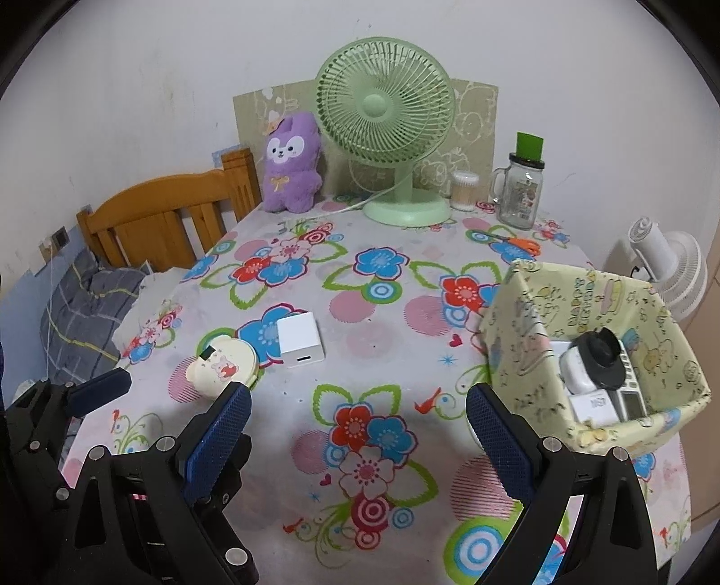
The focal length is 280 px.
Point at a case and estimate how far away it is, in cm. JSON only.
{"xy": [223, 367], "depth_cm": 24.6}
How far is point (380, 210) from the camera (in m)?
0.48
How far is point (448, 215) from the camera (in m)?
0.48
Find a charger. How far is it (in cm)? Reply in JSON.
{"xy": [300, 341], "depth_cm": 24.8}
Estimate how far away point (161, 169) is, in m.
0.59
